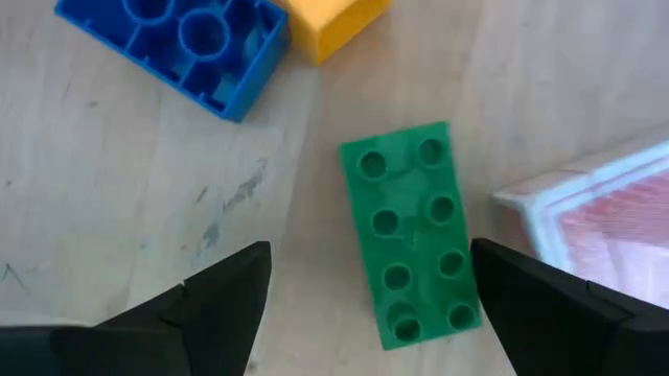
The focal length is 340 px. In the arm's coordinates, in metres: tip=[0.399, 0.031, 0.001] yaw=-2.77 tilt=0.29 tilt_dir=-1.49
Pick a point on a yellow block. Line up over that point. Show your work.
Yellow block: pixel (328, 21)
Going straight down, the gripper lands at: (368, 250)
Offset right in the image ≈ -0.014 m
Offset up in the image ≈ 0.061 m
Image right, in the arm's axes = (cos(yaw), sin(yaw)) = (cos(-2.77), sin(-2.77)) = (-0.932, -0.363)
Image up, in the arm's axes = (-sin(yaw), cos(yaw)) = (0.363, -0.932)
Move = offset right * image right + offset up * image up = -0.014 * (-0.932, -0.363) + 0.061 * (0.363, -0.932) = (0.035, -0.052) m
Target = tip + move = (0.399, 0.031) + (0.035, -0.052) = (0.434, -0.021) m
Distance to move = sqrt(0.035^2 + (-0.052)^2) = 0.063 m
Lined up before the move (within 0.02 m)? 0.063 >= 0.02, so no
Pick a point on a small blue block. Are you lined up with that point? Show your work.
Small blue block: pixel (210, 43)
Going straight down, the gripper lands at: (368, 250)
Offset right in the image ≈ -0.045 m
Offset up in the image ≈ 0.061 m
Image right, in the arm's axes = (cos(yaw), sin(yaw)) = (cos(-2.77), sin(-2.77)) = (-0.932, -0.363)
Image up, in the arm's axes = (-sin(yaw), cos(yaw)) = (0.363, -0.932)
Move = offset right * image right + offset up * image up = -0.045 * (-0.932, -0.363) + 0.061 * (0.363, -0.932) = (0.064, -0.041) m
Target = tip + move = (0.399, 0.031) + (0.064, -0.041) = (0.463, -0.010) m
Distance to move = sqrt(0.064^2 + (-0.041)^2) = 0.076 m
Lined up (within 0.02 m)? 0.076 >= 0.02, so no
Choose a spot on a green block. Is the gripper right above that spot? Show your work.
Green block: pixel (398, 163)
Going straight down, the gripper lands at: (368, 250)
Offset right in the image ≈ 0.006 m
Offset up in the image ≈ 0.028 m
Image right, in the arm's axes = (cos(yaw), sin(yaw)) = (cos(-2.77), sin(-2.77)) = (-0.932, -0.363)
Image up, in the arm's axes = (-sin(yaw), cos(yaw)) = (0.363, -0.932)
Move = offset right * image right + offset up * image up = 0.006 * (-0.932, -0.363) + 0.028 * (0.363, -0.932) = (0.005, -0.028) m
Target = tip + move = (0.399, 0.031) + (0.005, -0.028) = (0.404, 0.003) m
Distance to move = sqrt(0.005^2 + (-0.028)^2) = 0.028 m
Lined up (within 0.02 m)? 0.028 >= 0.02, so no
